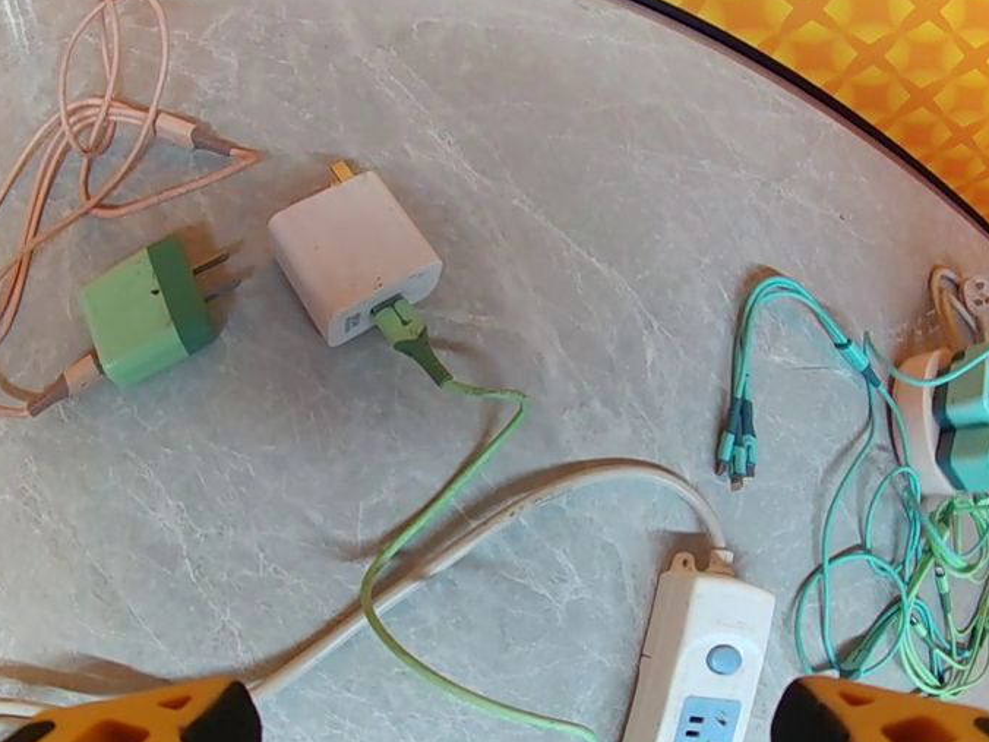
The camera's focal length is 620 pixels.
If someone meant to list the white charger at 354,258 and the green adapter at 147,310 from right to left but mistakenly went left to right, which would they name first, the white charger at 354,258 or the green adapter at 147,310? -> the green adapter
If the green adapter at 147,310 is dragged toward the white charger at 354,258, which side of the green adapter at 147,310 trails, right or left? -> left
